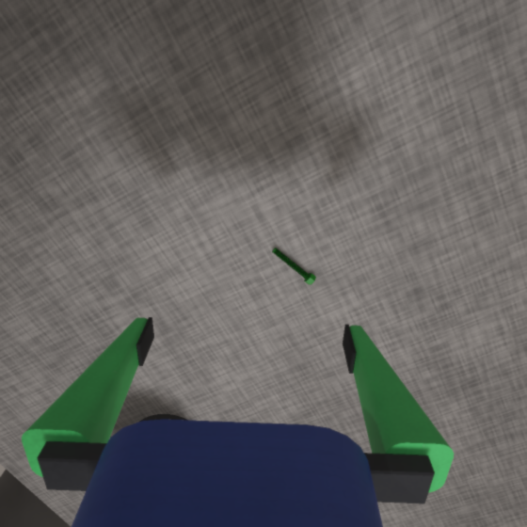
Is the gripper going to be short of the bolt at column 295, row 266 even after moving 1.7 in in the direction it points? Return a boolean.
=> true
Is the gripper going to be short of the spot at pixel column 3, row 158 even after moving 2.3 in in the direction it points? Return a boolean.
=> true
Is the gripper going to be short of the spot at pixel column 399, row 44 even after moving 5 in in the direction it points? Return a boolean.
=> false
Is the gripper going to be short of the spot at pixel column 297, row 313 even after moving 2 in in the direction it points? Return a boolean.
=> true
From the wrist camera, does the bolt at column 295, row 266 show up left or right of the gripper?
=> right
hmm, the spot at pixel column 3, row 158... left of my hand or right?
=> left
